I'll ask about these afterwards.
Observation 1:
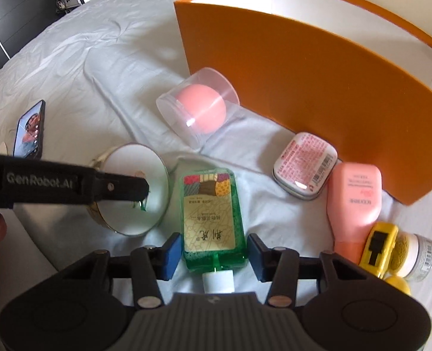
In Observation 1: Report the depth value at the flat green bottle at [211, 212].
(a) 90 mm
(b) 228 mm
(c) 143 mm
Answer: c
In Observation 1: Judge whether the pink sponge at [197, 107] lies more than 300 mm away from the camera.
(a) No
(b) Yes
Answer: a
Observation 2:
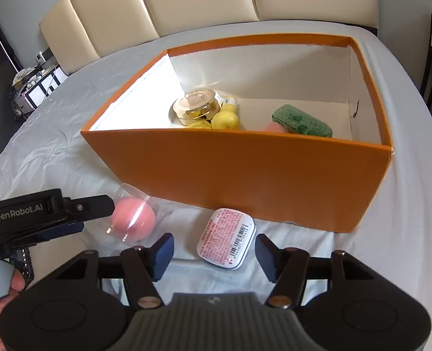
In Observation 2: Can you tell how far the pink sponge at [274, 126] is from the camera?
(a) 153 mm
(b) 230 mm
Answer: b
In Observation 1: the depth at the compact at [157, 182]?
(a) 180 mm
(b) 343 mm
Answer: a
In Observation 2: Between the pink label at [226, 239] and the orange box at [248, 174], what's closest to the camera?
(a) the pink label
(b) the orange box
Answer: b
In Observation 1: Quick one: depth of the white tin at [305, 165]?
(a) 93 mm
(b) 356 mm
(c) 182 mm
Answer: c
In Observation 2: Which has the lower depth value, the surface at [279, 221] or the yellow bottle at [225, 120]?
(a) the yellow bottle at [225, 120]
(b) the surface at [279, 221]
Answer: b
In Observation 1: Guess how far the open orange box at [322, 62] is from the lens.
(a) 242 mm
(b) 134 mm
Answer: b
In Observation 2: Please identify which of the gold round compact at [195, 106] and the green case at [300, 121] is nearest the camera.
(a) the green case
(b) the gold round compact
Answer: a
